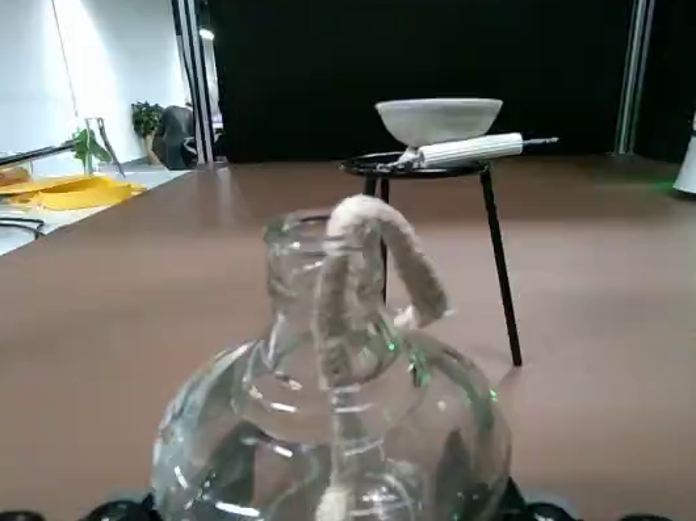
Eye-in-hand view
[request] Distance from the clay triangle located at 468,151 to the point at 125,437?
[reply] 22.9cm
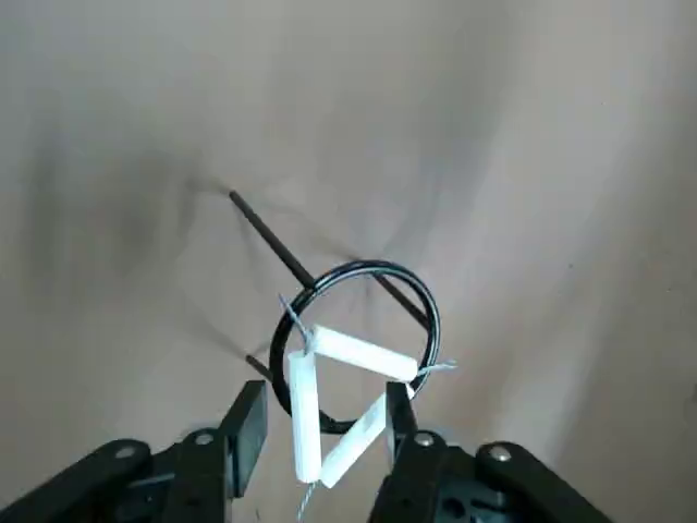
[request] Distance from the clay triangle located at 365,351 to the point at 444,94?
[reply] 22.7cm
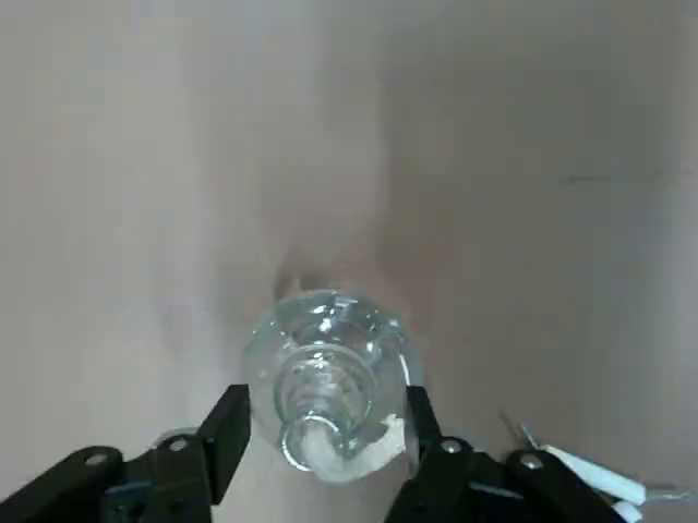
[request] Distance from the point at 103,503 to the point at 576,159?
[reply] 22.5cm
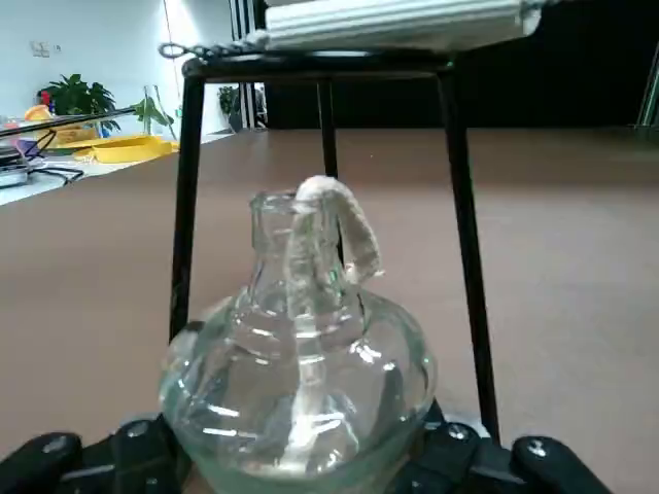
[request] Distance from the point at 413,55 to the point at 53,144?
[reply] 96.9cm
